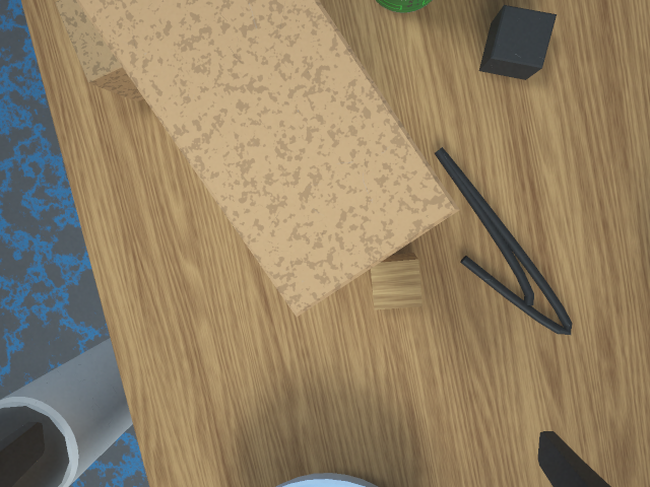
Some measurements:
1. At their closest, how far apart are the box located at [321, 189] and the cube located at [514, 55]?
Around 0.095 metres
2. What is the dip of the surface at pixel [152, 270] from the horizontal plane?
Around 0°
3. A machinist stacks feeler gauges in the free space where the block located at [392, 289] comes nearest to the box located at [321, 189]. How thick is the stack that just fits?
Around 0.027 metres
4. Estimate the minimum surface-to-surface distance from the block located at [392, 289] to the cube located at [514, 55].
Around 0.132 metres
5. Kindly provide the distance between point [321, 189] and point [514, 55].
Around 0.245 metres
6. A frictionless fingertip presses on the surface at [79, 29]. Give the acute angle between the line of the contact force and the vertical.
Around 0°
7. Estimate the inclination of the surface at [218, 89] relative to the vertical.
Around 90°
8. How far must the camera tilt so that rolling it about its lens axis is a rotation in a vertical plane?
Around 81°
